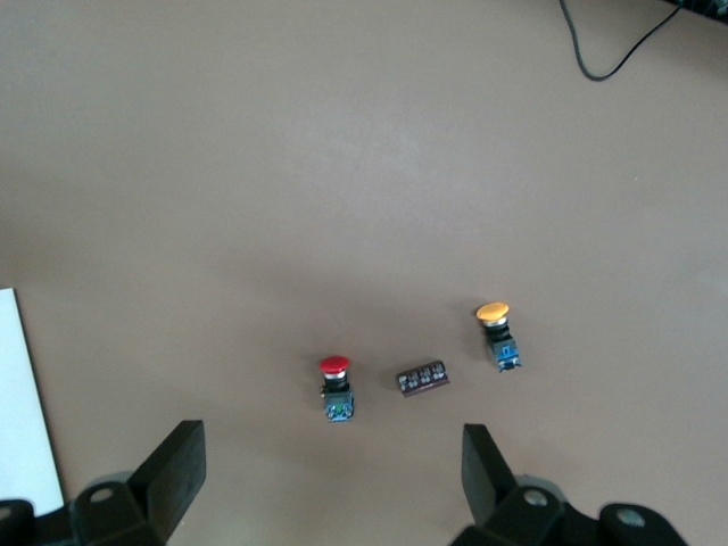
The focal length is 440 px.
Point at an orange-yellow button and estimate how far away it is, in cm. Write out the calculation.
Pixel: (494, 312)
Opposite edges: (477, 312), (506, 312)
Size in the image = 506 - 477 = 29 px
Actual size ≈ 3.6 cm
Depth = focal length · actual size / size in the image = 440 · 3.6 / 29 = 54.6 cm
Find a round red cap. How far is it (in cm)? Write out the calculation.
Pixel: (334, 364)
Opposite edges: (320, 365), (348, 365)
Size in the image = 348 - 320 = 28 px
Actual size ≈ 3.6 cm
Depth = focal length · actual size / size in the image = 440 · 3.6 / 28 = 56.6 cm
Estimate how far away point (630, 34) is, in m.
0.519
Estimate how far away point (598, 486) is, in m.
0.593
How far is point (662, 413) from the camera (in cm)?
57.8
